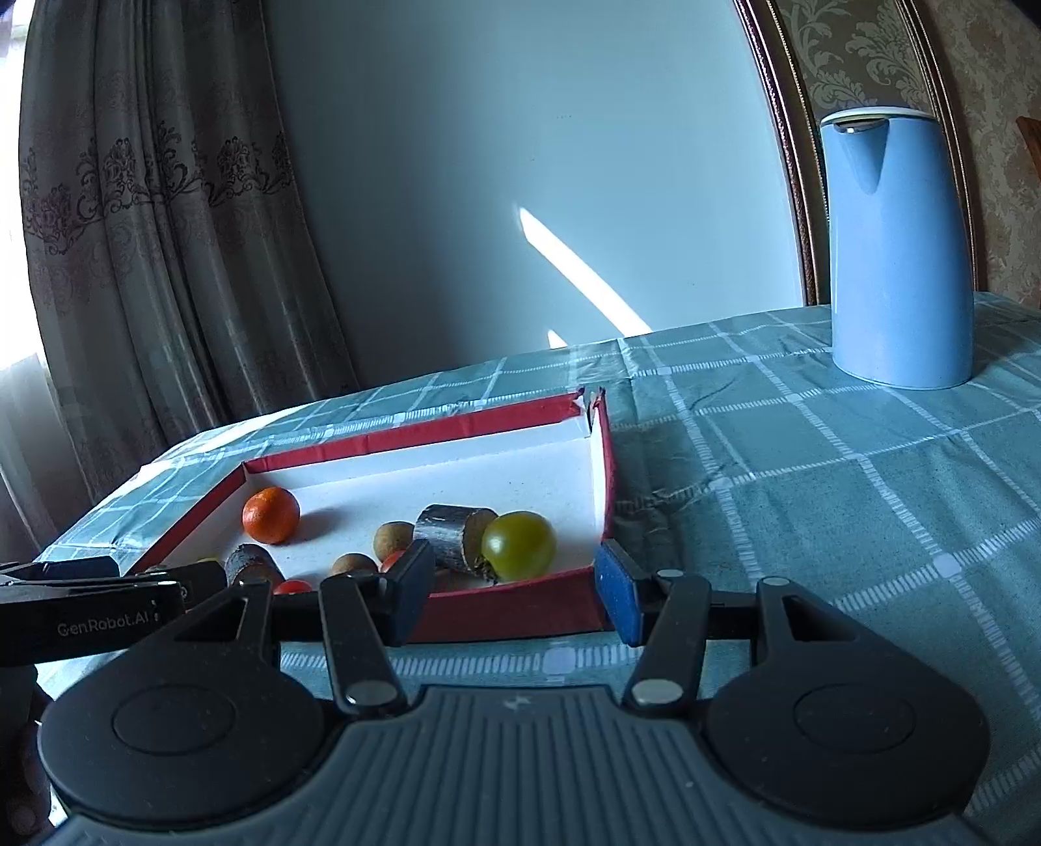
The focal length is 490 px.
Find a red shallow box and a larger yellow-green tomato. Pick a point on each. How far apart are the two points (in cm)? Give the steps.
Red shallow box: pixel (540, 456), depth ≈ 34.4 cm
Larger yellow-green tomato: pixel (518, 545), depth ≈ 21.6 cm
Offset across the image ≈ 3.8 cm
Depth offset = 34.4 - 21.6 = 12.8 cm
Distance = √(offset across the image² + depth offset²) = √(3.8² + 12.8²) = 13.4 cm
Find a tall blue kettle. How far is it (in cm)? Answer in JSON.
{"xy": [902, 274], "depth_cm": 27.3}
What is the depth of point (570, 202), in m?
0.99
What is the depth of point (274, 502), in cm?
30.8
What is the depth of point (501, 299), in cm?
115.5
